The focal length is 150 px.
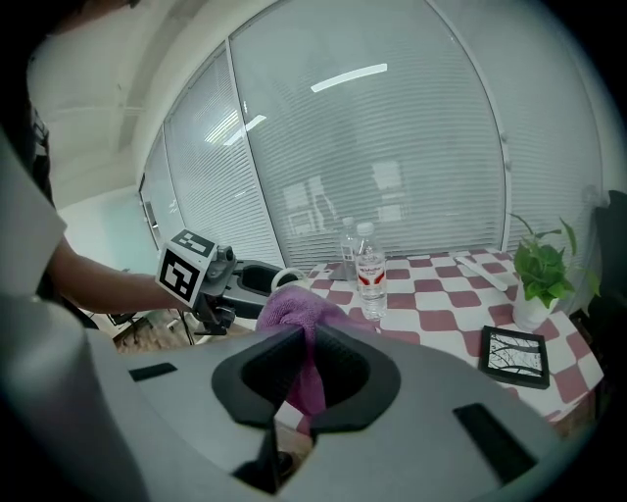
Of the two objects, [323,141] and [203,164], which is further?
[203,164]

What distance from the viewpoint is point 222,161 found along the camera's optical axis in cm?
74.2

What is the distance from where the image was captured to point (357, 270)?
30.1 cm

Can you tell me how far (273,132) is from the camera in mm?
590

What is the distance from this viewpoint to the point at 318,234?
709 mm

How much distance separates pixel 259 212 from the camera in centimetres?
78.0

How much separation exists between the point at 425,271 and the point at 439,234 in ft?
0.629

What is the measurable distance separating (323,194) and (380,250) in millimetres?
434

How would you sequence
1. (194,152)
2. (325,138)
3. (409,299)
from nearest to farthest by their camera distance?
(409,299) → (325,138) → (194,152)

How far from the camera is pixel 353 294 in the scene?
1.465 feet

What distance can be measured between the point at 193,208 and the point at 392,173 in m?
1.401

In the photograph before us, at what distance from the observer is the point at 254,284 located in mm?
244

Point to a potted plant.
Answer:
(539, 279)

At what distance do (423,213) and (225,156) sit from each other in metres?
1.061

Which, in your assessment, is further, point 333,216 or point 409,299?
point 333,216

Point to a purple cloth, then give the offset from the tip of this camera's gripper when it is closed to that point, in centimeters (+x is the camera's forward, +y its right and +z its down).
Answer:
[294, 315], offset (-0.1, -0.7, -0.3)

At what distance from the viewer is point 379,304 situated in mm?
305

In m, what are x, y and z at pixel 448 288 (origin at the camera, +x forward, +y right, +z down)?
(0.327, 0.386, 0.115)

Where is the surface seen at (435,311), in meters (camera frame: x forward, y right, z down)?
(0.282, 0.298, 0.153)
